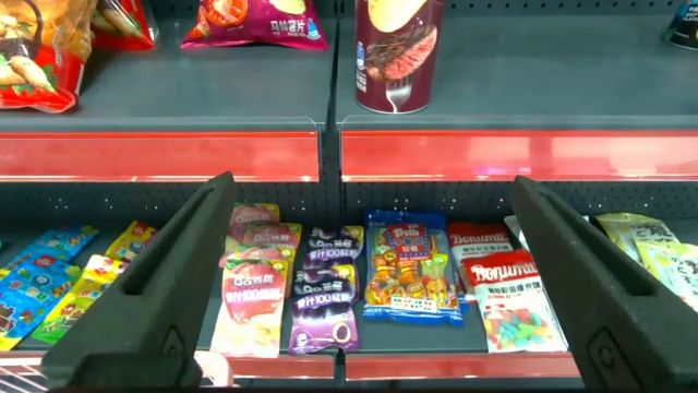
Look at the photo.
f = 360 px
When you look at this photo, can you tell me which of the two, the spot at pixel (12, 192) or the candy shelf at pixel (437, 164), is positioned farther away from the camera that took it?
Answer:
spot at pixel (12, 192)
